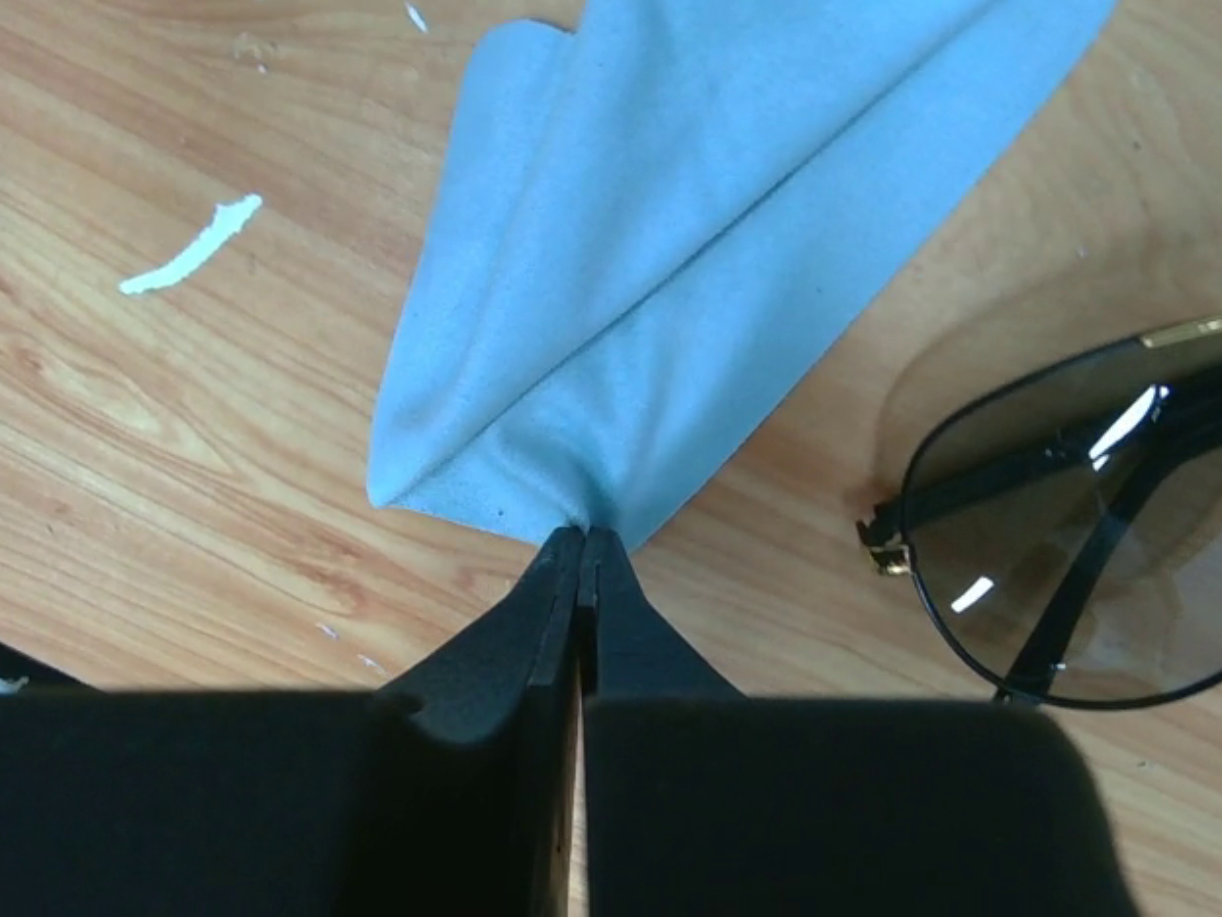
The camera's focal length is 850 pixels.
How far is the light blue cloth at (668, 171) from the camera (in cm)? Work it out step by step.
True size ~ 6.7 cm
Edges: (505, 25), (844, 328)
Size in pixels = sqrt((844 - 505)**2 + (328 - 25)**2) = 455 px
Depth = focal length * true size / size in pixels = 850 * 6.7 / 455 = 12.5 cm
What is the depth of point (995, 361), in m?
0.127
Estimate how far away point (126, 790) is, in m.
0.031
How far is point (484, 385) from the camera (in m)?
0.137
